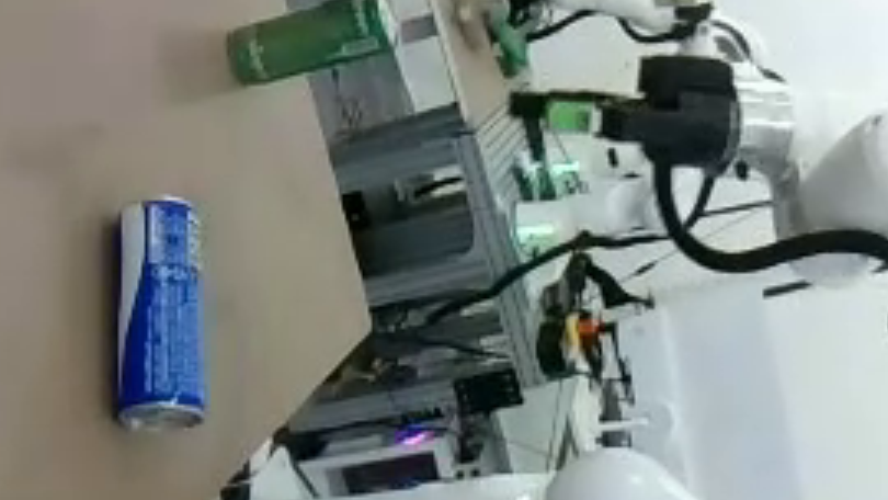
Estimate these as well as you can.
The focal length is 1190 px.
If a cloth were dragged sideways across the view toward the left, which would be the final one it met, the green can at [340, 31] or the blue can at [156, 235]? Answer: The blue can
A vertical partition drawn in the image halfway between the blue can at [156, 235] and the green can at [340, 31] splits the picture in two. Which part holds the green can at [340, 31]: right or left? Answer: Right
